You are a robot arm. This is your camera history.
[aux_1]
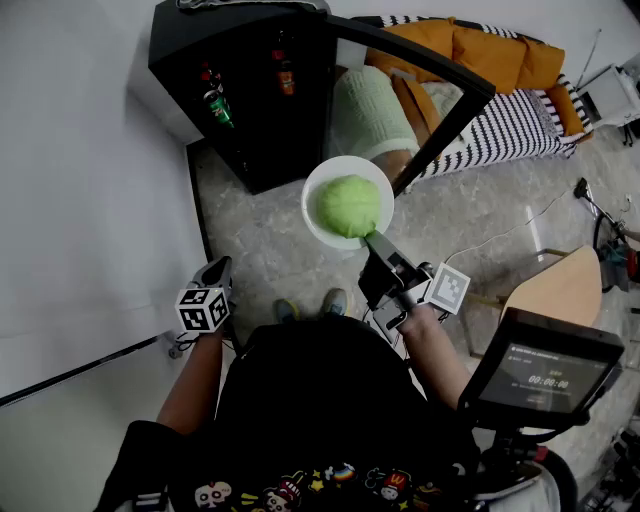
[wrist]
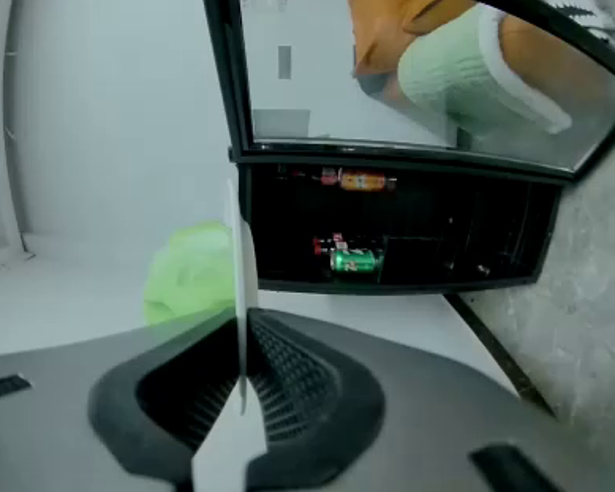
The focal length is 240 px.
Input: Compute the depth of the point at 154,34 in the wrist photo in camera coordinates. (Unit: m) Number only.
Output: 0.657
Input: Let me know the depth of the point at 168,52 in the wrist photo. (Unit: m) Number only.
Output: 0.711
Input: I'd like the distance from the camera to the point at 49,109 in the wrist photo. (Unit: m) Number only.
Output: 0.681
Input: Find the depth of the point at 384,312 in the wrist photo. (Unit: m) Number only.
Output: 1.114
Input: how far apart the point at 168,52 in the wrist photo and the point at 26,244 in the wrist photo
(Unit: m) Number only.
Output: 1.705
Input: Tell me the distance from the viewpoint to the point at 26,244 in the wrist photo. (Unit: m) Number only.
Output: 0.988
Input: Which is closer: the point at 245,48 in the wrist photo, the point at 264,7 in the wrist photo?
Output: point at 264,7 in the wrist photo
